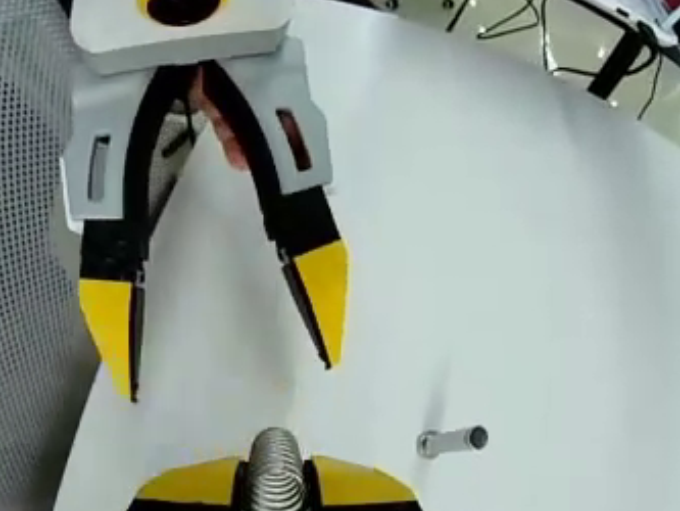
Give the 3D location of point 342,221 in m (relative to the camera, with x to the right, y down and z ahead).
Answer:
(0.002, -0.022, 0.288)

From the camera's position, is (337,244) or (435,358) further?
(435,358)

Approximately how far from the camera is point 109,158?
0.139 meters

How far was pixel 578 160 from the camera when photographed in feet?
1.251

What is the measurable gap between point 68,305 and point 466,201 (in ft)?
0.932

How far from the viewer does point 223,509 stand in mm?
76

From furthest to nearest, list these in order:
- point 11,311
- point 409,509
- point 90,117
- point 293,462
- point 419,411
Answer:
point 419,411 → point 11,311 → point 90,117 → point 293,462 → point 409,509

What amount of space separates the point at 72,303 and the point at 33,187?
0.251ft

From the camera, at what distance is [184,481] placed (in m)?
0.086

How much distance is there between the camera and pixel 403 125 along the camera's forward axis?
344mm

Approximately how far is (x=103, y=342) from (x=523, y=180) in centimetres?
33.5

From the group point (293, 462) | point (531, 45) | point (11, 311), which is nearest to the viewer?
point (293, 462)

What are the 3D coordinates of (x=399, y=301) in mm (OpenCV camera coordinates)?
(38, 28, 270)

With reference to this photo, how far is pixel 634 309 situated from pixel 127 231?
38.1 centimetres

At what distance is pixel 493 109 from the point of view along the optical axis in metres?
0.383

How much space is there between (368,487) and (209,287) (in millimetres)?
185

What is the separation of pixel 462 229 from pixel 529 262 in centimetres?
6.0

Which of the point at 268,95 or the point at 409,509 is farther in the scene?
the point at 268,95

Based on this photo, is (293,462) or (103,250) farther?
(103,250)

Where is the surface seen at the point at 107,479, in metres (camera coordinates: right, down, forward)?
(-0.120, 0.121, 0.185)

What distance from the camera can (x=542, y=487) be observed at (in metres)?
0.232

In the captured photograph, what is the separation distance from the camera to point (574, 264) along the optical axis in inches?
12.51

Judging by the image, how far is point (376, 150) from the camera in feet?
1.065
